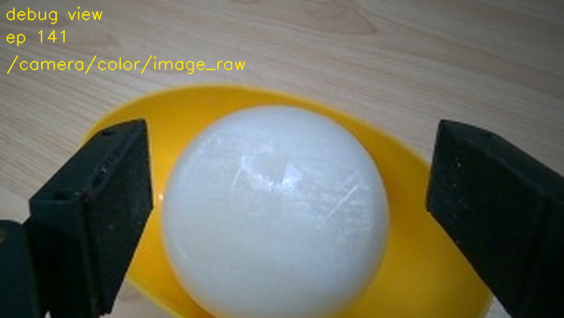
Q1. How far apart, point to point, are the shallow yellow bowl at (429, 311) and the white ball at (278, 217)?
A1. around 2.0 inches

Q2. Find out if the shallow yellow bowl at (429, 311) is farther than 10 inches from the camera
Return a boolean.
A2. false

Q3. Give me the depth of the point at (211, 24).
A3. around 9.1 inches

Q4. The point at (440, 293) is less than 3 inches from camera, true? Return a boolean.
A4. false

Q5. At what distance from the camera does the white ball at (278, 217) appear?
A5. around 4.5 inches

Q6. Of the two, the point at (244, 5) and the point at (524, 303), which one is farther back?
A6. the point at (244, 5)

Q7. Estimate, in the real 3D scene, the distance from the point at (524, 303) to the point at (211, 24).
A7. around 7.9 inches

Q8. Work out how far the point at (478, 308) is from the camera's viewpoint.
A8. around 4.5 inches

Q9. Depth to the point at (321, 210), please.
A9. around 4.5 inches

